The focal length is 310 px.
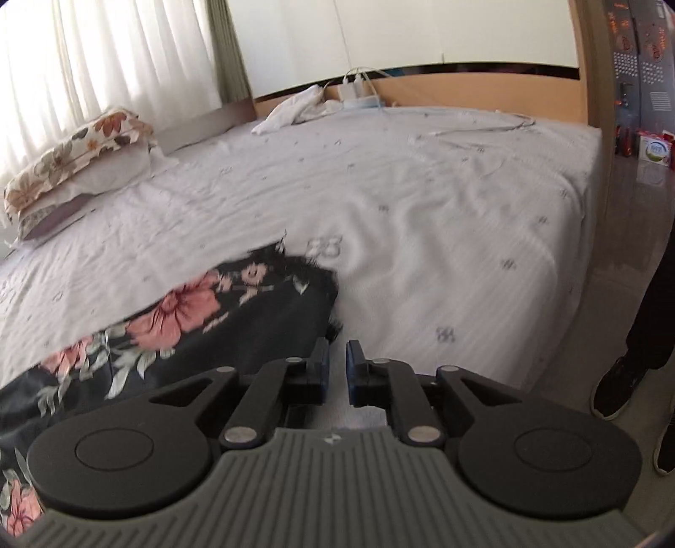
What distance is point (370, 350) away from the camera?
17.7cm

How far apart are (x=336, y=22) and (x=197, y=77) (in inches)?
37.41

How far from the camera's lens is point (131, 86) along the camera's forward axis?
3.885 feet

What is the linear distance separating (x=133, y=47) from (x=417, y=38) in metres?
1.434

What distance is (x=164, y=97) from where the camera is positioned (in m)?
1.322

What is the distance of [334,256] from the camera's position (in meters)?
0.266

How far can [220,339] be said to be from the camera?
17.5cm

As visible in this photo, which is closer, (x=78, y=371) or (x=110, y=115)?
(x=78, y=371)

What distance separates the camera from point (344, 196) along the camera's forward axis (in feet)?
1.214

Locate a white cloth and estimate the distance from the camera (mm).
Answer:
[295, 107], 1001 mm

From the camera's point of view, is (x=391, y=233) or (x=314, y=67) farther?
(x=314, y=67)

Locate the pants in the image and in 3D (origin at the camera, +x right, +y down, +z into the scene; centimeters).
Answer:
(236, 324), at (-6.3, 3.8, 19.6)

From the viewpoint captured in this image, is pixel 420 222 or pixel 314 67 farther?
pixel 314 67

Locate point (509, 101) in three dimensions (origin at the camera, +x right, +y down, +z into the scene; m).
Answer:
(0.439, -0.411, 0.617)

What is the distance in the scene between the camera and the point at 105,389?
0.178 m

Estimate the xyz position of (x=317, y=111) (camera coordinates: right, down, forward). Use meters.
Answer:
(-0.058, -0.528, 0.984)

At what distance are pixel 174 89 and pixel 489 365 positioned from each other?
1823mm

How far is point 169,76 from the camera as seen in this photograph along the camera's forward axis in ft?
4.253

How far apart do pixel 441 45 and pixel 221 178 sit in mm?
681
